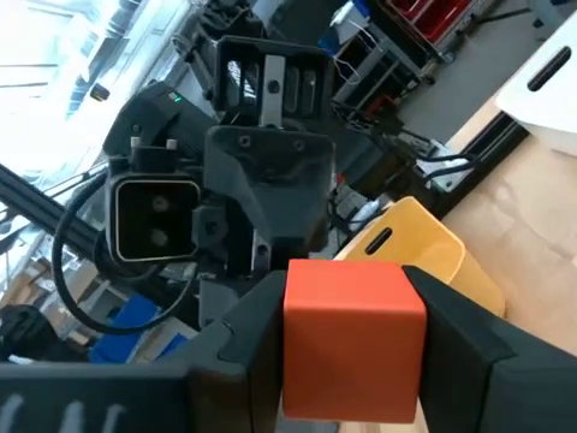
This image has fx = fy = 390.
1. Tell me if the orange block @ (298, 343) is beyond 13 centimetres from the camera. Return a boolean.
false
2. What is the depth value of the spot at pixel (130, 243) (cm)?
approx. 20.2 centimetres
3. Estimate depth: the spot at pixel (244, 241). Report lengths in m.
approx. 0.206 metres
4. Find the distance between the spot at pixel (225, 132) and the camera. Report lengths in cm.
approx. 17.3 centimetres
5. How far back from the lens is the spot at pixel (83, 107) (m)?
approx. 3.865 metres
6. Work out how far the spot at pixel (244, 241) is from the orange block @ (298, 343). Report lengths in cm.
approx. 13.0 centimetres
